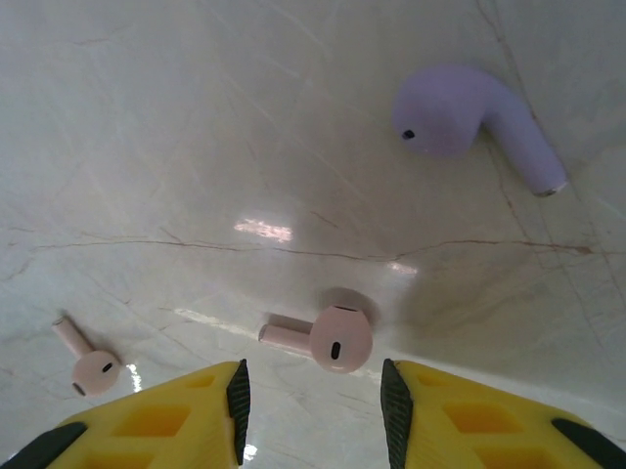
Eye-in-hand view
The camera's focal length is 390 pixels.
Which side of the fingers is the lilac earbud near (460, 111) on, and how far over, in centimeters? Right by 2.3 centimeters.
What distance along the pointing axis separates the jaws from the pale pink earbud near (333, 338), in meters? 0.009 meters.
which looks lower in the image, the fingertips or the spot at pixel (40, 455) The spot at pixel (40, 455).
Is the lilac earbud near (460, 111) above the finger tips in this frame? Yes.
